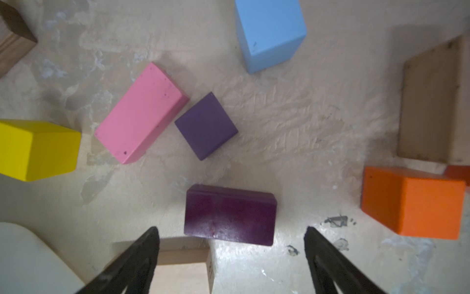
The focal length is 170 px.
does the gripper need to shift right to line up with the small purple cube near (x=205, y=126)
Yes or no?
no
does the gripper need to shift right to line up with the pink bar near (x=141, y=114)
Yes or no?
no
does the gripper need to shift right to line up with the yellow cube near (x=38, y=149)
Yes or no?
no
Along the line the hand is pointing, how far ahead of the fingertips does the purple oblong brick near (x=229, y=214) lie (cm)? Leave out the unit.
1.6
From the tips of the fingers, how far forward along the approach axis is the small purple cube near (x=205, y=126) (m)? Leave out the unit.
0.037
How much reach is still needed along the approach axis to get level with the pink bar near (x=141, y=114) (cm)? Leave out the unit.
4.2
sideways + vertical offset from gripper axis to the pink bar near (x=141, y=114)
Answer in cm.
left: 6.1, up: 5.6
